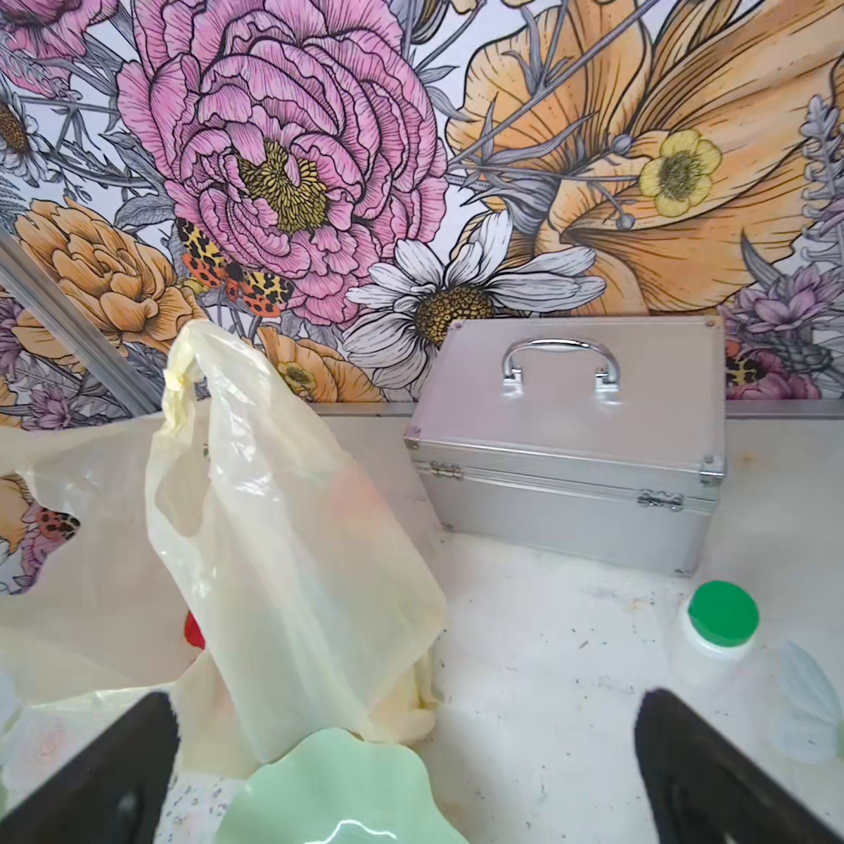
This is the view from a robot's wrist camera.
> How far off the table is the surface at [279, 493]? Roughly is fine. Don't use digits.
Twenty-seven centimetres.
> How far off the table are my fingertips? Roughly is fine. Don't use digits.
Thirty-eight centimetres.
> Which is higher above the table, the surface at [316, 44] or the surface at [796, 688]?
The surface at [316, 44].
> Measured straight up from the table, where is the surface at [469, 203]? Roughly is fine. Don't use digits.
Twenty-five centimetres.
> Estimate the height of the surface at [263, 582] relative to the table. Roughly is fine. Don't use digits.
Twenty-two centimetres.
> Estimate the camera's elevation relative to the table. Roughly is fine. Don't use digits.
Forty-eight centimetres.
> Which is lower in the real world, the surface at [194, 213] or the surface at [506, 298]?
The surface at [506, 298].
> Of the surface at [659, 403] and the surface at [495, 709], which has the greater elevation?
The surface at [659, 403].
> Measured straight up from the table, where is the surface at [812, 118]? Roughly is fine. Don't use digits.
Twenty-seven centimetres.
